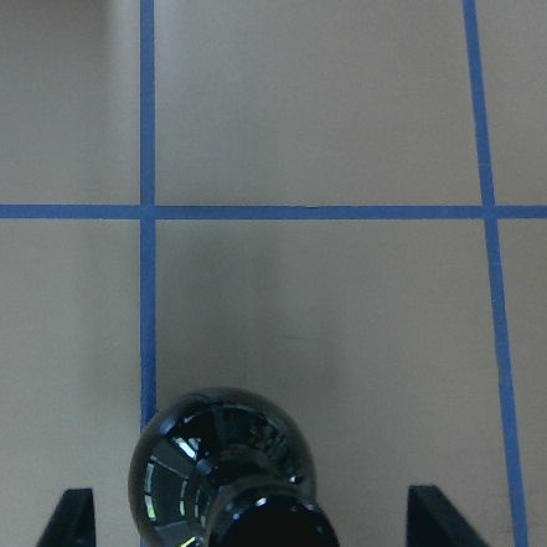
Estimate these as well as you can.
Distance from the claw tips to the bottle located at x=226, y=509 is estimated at 3.6 cm.
